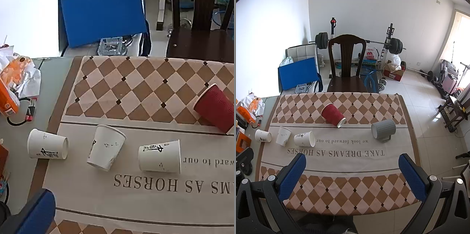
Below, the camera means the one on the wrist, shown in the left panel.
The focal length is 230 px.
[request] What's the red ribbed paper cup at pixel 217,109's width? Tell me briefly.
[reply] My estimate is 10.8 cm.
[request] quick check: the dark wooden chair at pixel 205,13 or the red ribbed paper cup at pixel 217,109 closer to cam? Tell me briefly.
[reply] Going with the red ribbed paper cup.
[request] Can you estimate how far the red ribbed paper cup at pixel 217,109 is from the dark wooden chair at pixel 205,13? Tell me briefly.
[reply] 93.1 cm
